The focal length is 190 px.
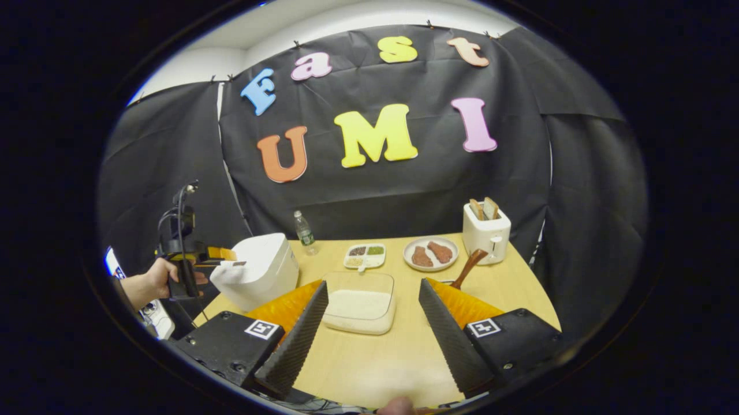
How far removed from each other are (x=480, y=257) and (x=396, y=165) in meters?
0.582

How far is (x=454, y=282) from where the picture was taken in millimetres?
338

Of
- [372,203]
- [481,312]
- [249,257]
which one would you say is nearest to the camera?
[481,312]

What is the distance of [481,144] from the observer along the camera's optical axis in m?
0.664

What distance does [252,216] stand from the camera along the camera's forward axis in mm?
946

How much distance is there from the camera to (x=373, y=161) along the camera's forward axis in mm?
791

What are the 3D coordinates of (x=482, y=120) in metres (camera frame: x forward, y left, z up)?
(0.622, -0.508, 0.464)

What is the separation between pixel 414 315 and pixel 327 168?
0.750 m

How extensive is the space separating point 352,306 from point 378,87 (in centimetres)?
96.6

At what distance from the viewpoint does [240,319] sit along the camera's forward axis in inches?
2.39

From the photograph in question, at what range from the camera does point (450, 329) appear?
7.3cm

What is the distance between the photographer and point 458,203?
76.4 centimetres

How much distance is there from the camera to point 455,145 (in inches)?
27.31

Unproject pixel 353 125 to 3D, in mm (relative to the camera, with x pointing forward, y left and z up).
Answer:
(760, 76, 438)

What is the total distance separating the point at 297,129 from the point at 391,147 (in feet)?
1.537

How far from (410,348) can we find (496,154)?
870 mm

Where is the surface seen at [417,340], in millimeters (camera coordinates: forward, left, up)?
(292, -100, -311)

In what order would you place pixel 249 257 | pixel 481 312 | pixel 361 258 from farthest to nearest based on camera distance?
pixel 361 258 > pixel 249 257 > pixel 481 312

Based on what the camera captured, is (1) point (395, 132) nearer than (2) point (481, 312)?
No

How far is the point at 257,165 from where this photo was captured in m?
0.834

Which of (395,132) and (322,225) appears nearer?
(395,132)

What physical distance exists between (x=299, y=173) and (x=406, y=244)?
0.618 metres
